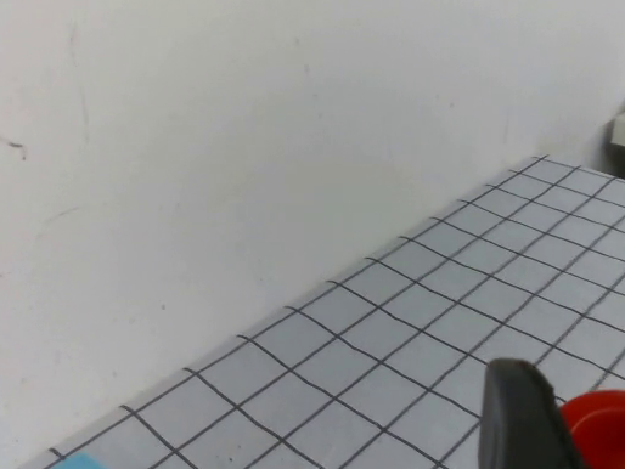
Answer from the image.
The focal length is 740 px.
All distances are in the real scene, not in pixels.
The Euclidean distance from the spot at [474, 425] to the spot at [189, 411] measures 15.9 centimeters.
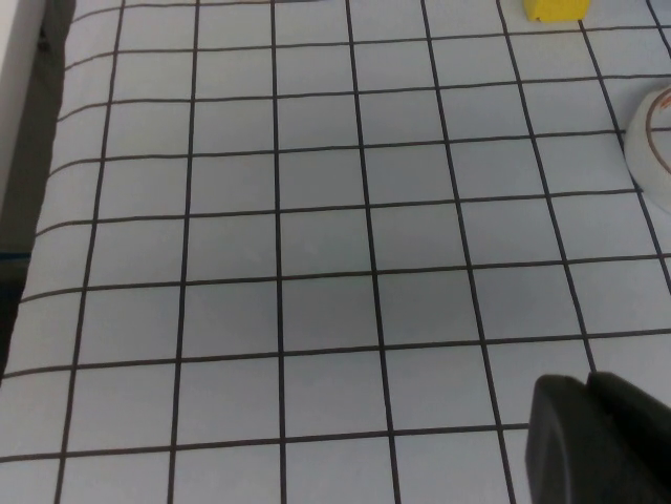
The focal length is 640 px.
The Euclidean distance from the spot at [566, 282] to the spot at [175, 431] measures 21.5 centimeters.
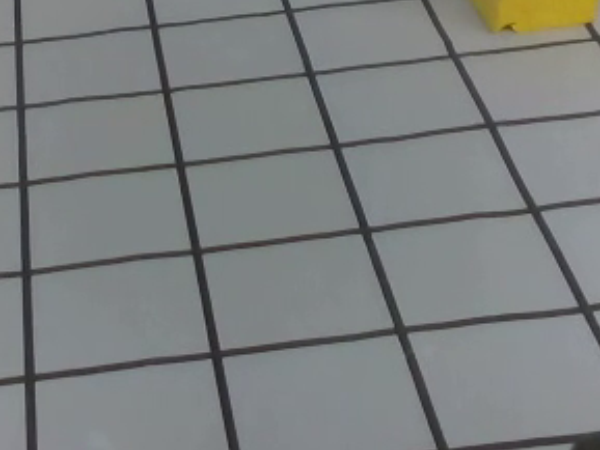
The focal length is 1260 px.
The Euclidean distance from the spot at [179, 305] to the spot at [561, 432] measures 11.1 centimeters.
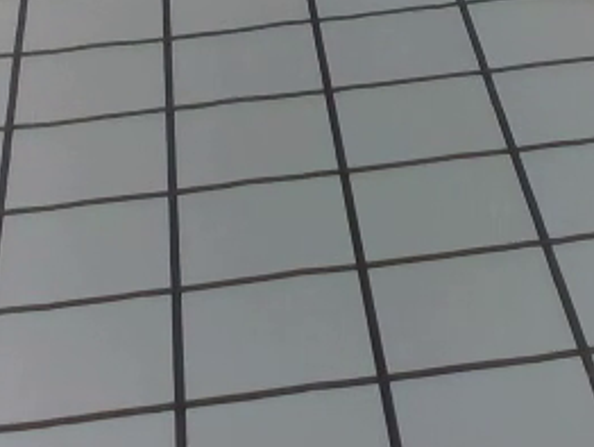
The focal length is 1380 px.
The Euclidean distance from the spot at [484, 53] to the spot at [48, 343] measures 18.3 centimeters.
